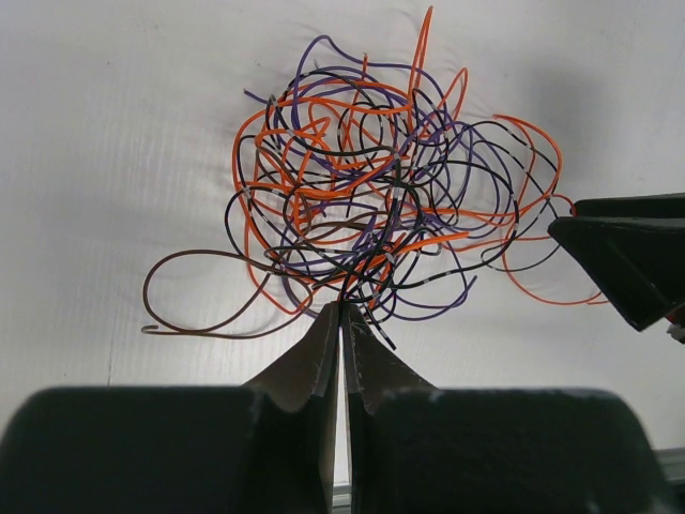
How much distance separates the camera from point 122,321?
230 millimetres

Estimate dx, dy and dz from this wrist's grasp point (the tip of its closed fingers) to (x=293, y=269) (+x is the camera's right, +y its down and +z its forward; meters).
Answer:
(-0.021, -0.017, 0.104)

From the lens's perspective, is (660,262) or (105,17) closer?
(105,17)

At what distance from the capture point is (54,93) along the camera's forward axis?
0.197 m

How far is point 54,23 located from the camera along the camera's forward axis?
0.630 ft

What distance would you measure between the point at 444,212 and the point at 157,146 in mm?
180

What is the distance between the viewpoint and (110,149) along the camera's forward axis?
0.210 m

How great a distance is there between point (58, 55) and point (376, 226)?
0.182m

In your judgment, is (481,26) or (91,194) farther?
(481,26)

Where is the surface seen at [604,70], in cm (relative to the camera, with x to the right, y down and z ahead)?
(20.1, -14.5, 29.7)

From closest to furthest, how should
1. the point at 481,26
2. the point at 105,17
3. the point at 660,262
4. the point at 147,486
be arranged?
1. the point at 147,486
2. the point at 105,17
3. the point at 660,262
4. the point at 481,26

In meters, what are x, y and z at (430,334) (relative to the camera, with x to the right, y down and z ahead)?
(0.072, 0.048, 0.303)

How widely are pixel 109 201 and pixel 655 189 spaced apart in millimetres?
409

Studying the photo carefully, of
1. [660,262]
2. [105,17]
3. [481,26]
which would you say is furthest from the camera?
[481,26]

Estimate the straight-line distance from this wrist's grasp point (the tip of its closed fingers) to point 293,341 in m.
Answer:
0.124

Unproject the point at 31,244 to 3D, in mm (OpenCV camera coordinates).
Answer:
(-146, -12, 207)

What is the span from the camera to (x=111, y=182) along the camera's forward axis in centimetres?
21.3

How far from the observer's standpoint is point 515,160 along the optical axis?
0.292 metres

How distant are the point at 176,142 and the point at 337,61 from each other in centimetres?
10.1

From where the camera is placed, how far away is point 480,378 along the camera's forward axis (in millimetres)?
330

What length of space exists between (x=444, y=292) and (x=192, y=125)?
19.5 centimetres

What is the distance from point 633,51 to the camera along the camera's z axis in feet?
0.987

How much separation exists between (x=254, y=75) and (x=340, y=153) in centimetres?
6.2

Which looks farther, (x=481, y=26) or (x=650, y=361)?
(x=650, y=361)

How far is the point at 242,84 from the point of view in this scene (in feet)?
0.734

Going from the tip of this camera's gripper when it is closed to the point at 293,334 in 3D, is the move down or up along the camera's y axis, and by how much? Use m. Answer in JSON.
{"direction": "down", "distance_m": 0.024}

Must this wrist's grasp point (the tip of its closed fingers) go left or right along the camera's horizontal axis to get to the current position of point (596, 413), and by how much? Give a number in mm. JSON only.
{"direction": "right", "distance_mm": 22}
